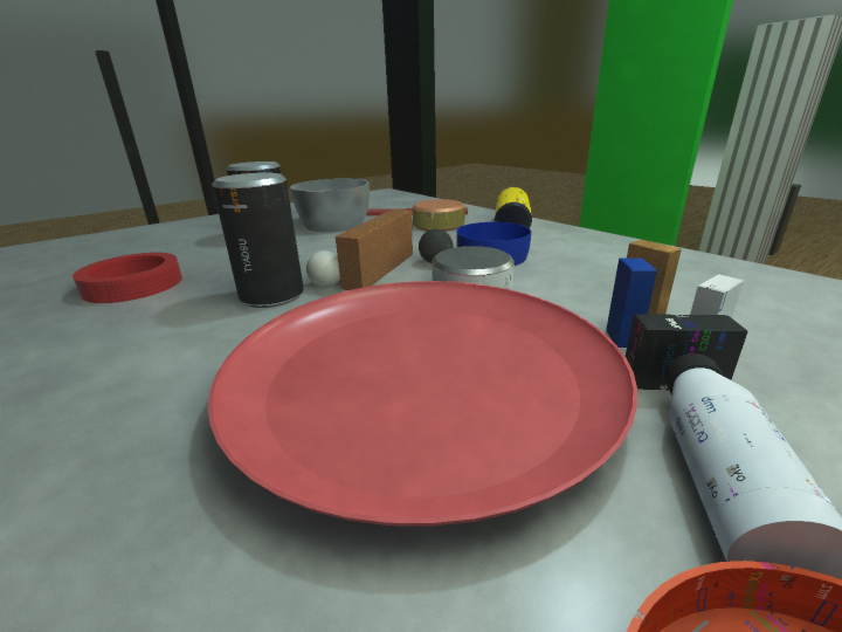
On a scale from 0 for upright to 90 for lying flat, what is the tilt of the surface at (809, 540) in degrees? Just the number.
0
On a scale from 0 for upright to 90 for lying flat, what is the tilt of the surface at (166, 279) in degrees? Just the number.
0
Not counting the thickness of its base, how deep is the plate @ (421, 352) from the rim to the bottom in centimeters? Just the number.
2
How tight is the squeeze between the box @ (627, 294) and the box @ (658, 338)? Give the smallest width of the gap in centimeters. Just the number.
3
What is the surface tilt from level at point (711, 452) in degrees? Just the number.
56
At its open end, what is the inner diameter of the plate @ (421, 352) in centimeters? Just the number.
26
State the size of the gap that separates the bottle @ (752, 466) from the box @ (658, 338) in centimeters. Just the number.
1
